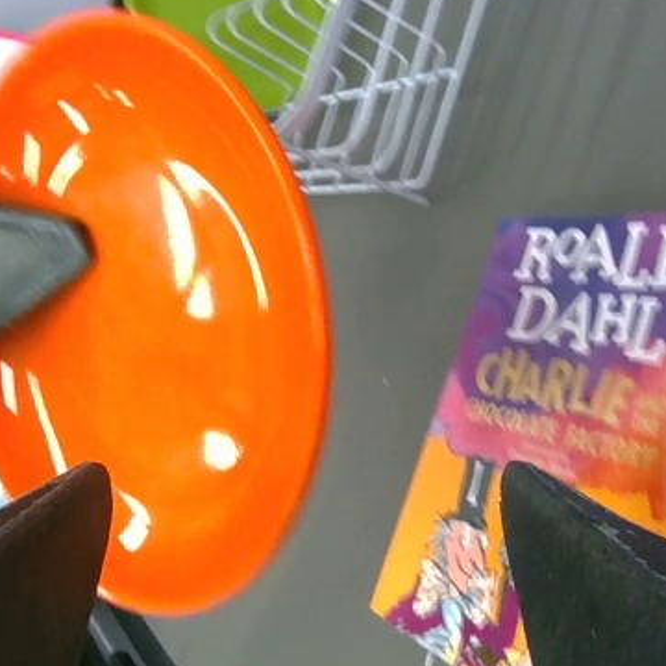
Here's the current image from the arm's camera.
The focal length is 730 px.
Under 20 mm from my fingertips to the orange plate at [178, 370]?
A) No
B) Yes
Answer:
A
